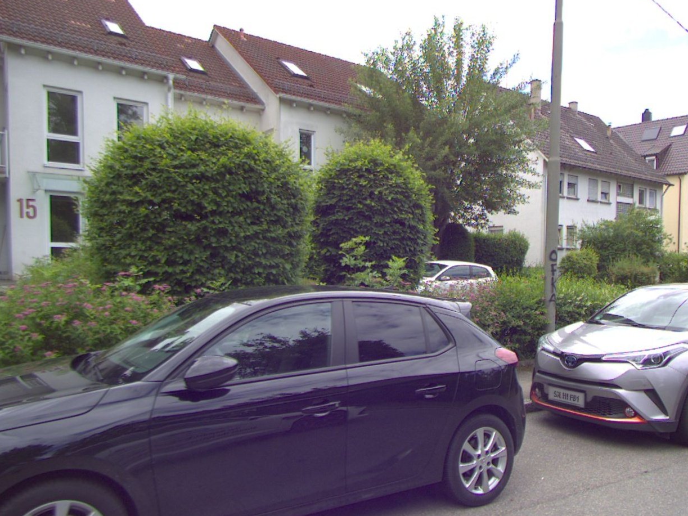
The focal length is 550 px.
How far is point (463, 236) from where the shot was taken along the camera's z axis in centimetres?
2303

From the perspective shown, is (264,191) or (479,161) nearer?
(264,191)

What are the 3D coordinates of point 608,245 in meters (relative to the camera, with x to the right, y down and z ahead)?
(13.34, -0.65, 27.16)

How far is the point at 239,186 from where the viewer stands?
318 inches

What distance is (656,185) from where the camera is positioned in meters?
37.5

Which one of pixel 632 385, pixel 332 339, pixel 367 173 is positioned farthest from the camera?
pixel 367 173

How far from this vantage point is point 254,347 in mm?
4478

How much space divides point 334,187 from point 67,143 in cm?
1398

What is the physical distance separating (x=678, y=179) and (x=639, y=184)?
317 inches

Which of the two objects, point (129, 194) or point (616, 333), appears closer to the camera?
point (616, 333)

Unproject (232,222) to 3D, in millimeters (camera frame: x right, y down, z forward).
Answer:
(-1405, -426, 7194)

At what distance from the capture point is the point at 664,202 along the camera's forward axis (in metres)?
42.6

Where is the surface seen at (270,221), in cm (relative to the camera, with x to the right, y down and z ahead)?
(-96, -45, 744)

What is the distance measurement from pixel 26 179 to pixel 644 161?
3726 centimetres

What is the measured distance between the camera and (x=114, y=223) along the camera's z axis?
702 centimetres

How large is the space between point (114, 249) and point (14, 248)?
1017cm

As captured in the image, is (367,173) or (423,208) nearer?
(367,173)

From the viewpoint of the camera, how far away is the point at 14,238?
15360 mm

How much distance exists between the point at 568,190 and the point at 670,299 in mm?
25996

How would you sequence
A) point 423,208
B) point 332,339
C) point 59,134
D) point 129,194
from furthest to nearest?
point 59,134 > point 423,208 > point 129,194 > point 332,339

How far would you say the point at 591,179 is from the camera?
32.8 m

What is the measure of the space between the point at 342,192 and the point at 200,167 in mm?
2738

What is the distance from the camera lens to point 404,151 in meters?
10.3
